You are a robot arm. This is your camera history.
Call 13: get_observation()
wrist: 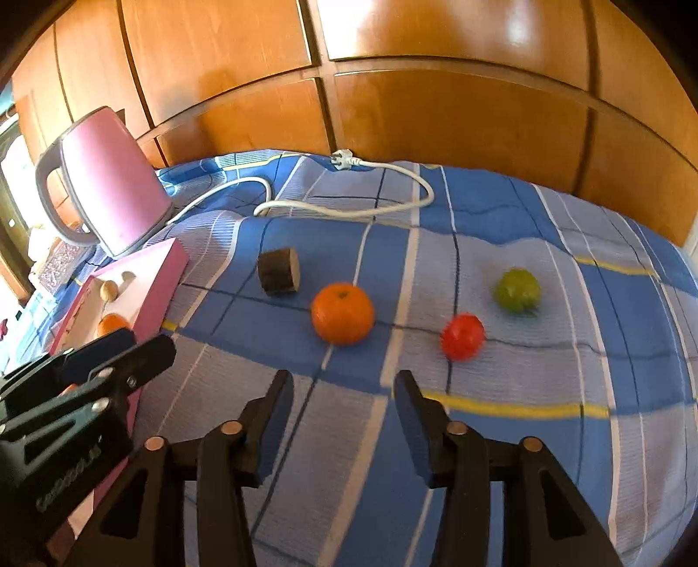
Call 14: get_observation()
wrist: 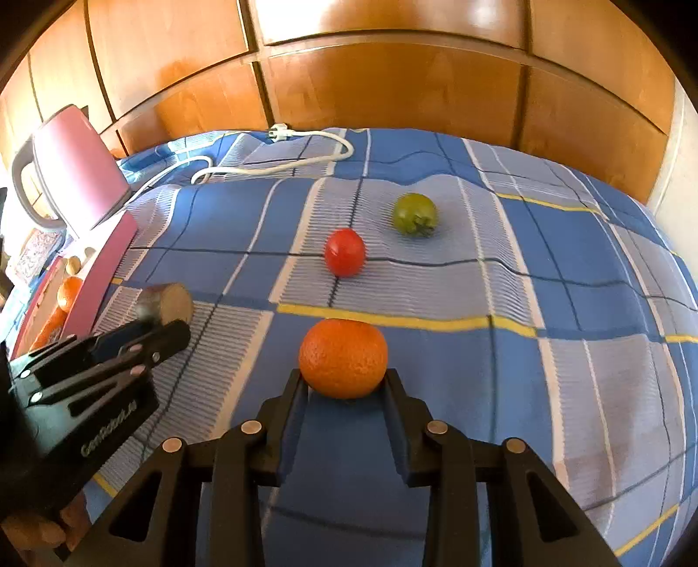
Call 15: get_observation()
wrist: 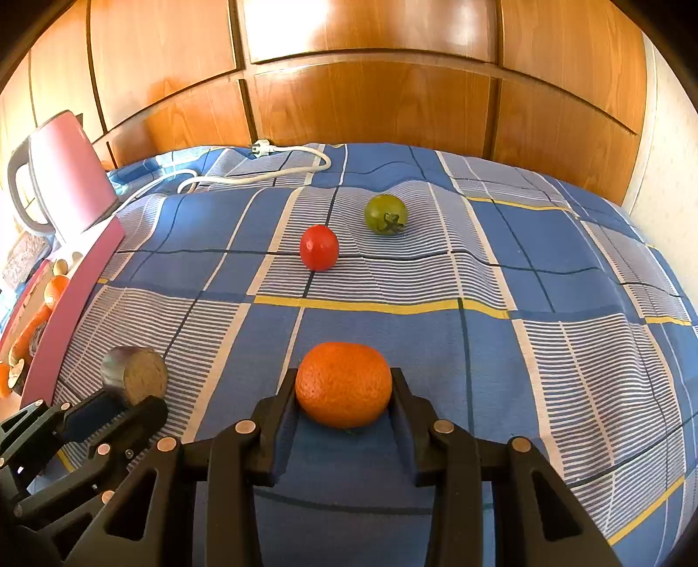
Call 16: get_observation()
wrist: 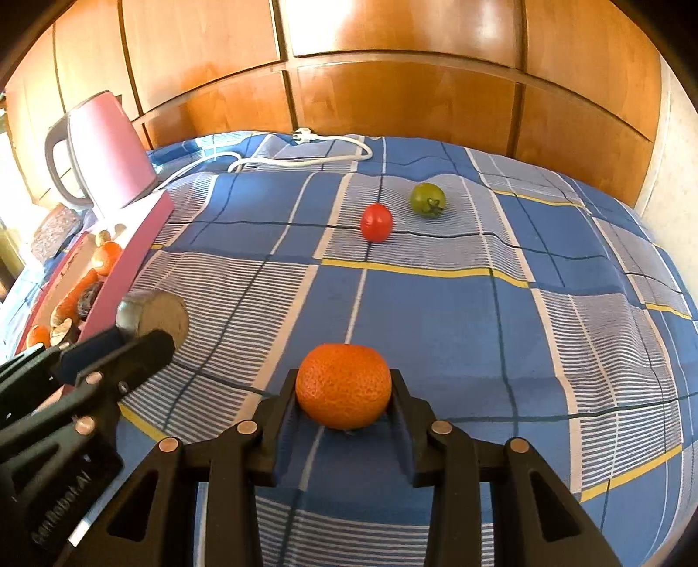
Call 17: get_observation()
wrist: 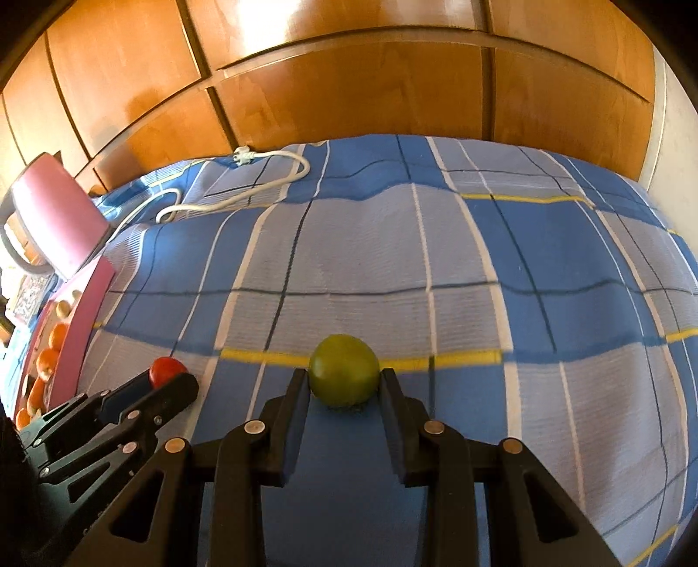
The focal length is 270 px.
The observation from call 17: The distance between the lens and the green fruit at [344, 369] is 108 millimetres.
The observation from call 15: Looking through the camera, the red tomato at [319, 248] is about 163 millimetres away.
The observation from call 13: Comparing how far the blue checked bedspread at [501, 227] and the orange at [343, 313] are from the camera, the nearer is the orange.
